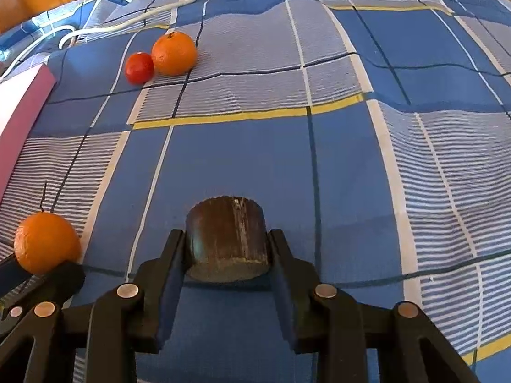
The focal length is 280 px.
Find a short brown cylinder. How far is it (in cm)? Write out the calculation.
Pixel: (225, 229)
Opposite edges: (186, 243), (265, 235)
Size in pixels = √((265 − 186)² + (243 − 235)²) = 79 px
Physical size ≈ 3.0 cm
Distance from the camera = focal length × physical size / size in pixels = 280 × 3.0 / 79 = 10.6 cm
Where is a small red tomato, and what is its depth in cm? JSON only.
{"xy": [139, 66], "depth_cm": 22.1}
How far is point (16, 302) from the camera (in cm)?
8.8
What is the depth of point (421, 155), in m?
0.129
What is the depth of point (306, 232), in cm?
12.2
